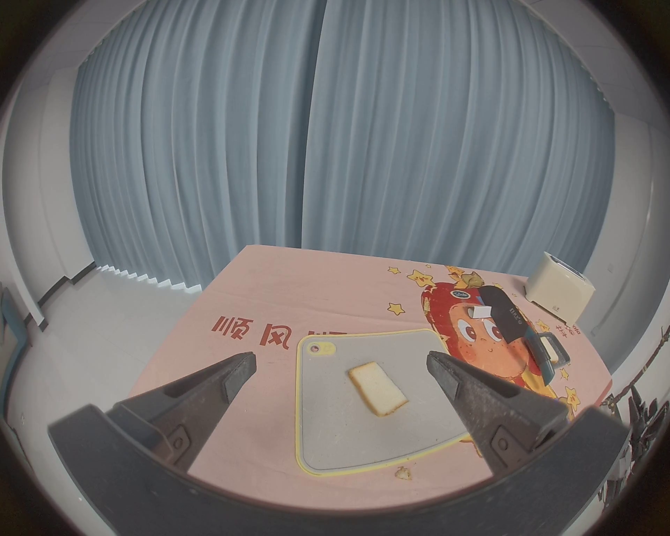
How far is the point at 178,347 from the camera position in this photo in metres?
0.229

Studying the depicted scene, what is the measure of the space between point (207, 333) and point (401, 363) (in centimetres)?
32.9

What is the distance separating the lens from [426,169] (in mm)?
821

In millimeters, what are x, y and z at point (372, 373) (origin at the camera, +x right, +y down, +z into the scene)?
(53, 148, 231)

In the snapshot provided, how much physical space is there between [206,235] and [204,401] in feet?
4.393

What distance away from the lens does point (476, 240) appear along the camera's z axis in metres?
1.055

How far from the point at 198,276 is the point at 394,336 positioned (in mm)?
1530

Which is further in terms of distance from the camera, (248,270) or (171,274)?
(171,274)

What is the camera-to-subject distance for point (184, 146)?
0.775m

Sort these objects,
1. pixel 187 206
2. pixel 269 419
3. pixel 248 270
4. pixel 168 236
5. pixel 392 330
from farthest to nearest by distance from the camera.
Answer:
pixel 168 236, pixel 187 206, pixel 248 270, pixel 392 330, pixel 269 419

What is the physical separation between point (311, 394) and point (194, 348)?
0.204 m

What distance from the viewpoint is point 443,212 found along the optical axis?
3.077 ft

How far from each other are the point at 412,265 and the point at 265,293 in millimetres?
433

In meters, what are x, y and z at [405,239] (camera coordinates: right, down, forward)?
(0.428, -0.175, 1.052)

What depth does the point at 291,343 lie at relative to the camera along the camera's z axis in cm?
27.8

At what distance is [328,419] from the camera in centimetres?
18.3

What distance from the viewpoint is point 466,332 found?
1.049ft

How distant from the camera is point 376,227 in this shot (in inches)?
40.21

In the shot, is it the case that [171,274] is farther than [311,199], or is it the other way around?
[171,274]

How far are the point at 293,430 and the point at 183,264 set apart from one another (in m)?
1.597

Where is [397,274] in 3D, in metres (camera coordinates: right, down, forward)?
(0.175, 0.017, 0.491)

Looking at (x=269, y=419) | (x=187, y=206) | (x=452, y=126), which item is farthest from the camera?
(x=187, y=206)

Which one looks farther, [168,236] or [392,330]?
[168,236]
